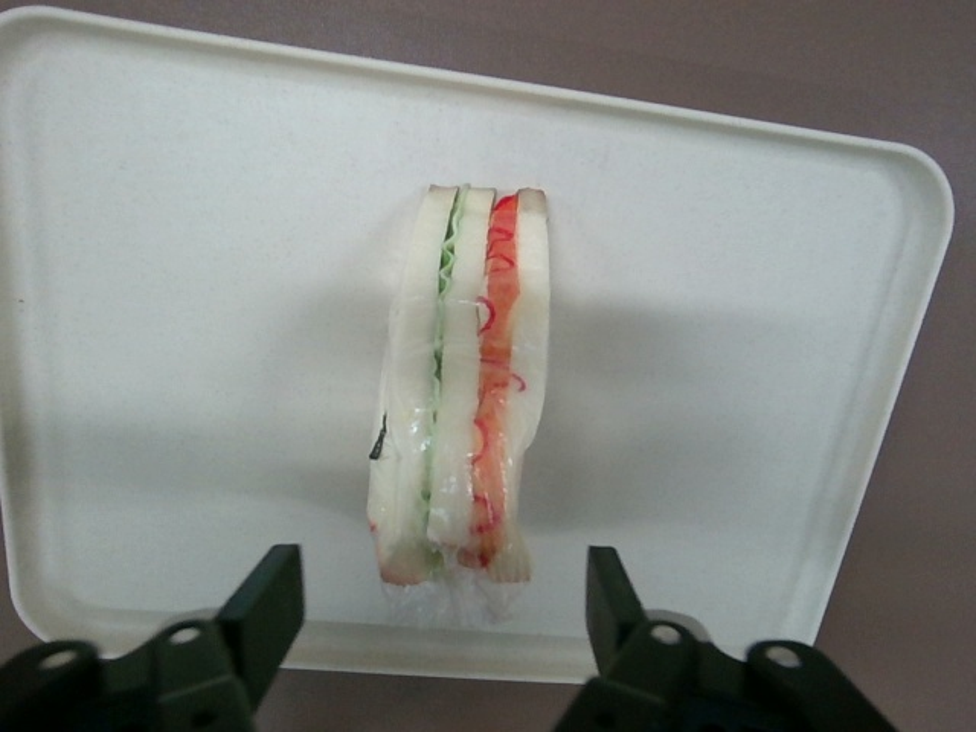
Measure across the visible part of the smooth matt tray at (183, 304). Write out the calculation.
Real span: about 27.1 cm
Opposite edges: (387, 672), (482, 79)
Span in pixels = sqrt((482 - 387)^2 + (672 - 79)^2) = 601 px
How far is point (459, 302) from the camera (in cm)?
19.1
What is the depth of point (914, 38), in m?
0.22
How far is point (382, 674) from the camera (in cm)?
29.5
